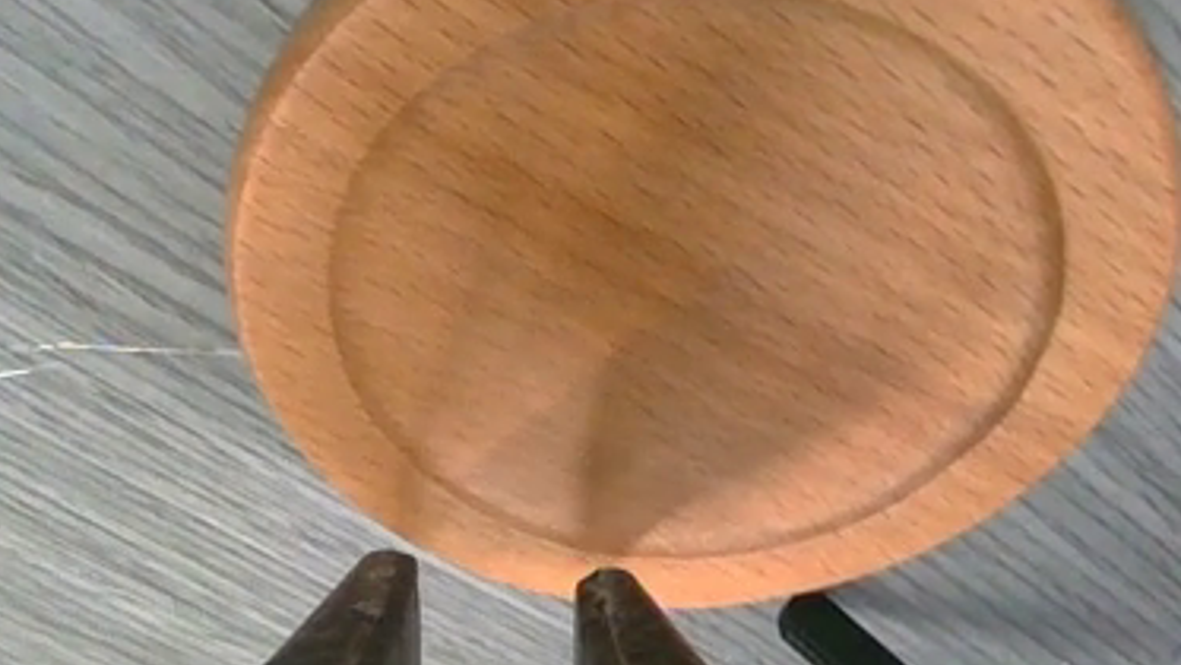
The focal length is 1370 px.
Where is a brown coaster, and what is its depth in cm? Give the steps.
Pixel: (707, 207)
Endpoints: (232, 215), (1179, 215)
Span in the image = 1179 - 232 = 947 px
Real span ≈ 8.5 cm
Distance from the camera = focal length * real span / span in the image = 1370 * 8.5 / 947 = 12.3 cm
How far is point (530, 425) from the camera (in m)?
0.144
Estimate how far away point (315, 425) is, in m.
0.143
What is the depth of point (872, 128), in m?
0.118
